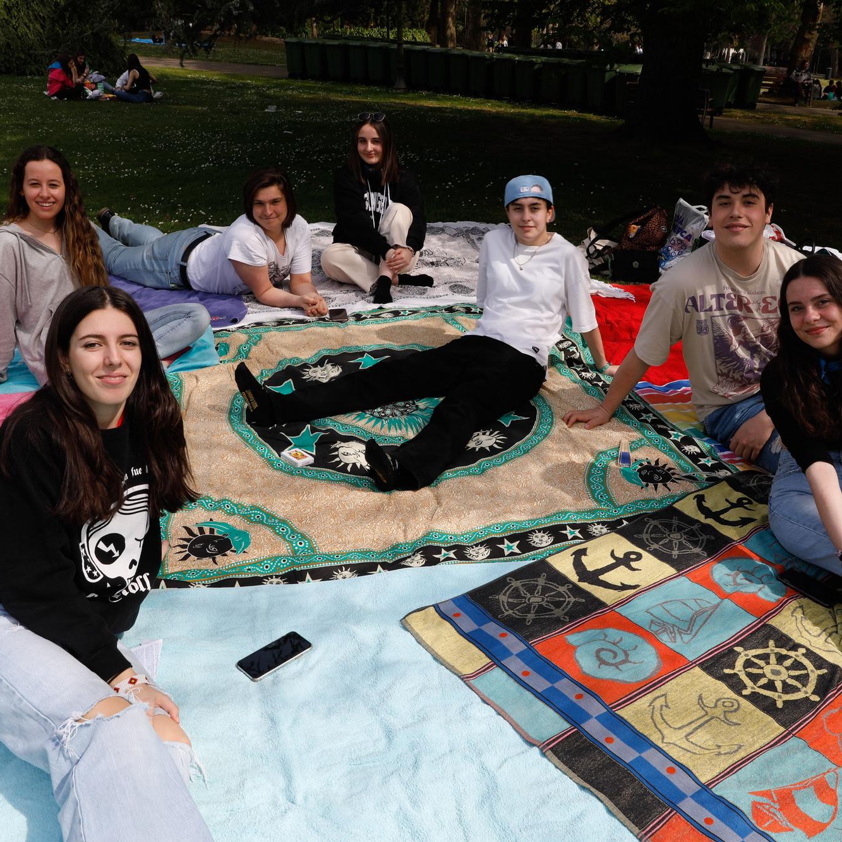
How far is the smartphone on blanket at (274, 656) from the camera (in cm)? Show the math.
Opposite edges: (244, 673), (302, 637)
Actual span: about 26.8 cm
Apparent span = sqrt((302 - 244)^2 + (673 - 637)^2) = 68 px
Focal length: about 840 px
Distance from the camera = focal length * actual span / apparent span = 840 * 26.8 / 68 = 331.1 cm
